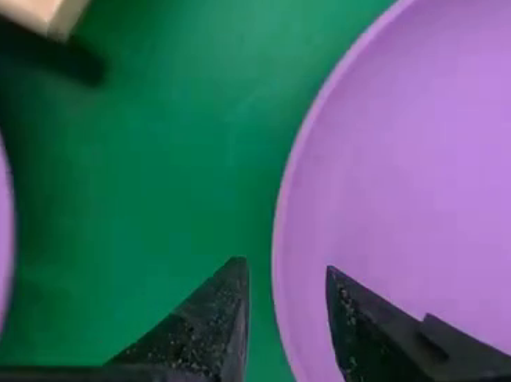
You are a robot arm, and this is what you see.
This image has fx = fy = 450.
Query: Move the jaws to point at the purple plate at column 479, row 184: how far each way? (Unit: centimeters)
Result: Right by 7.0 centimeters, then up by 0.8 centimeters
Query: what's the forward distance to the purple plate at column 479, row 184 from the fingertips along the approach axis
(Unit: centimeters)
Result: 4.4 centimeters
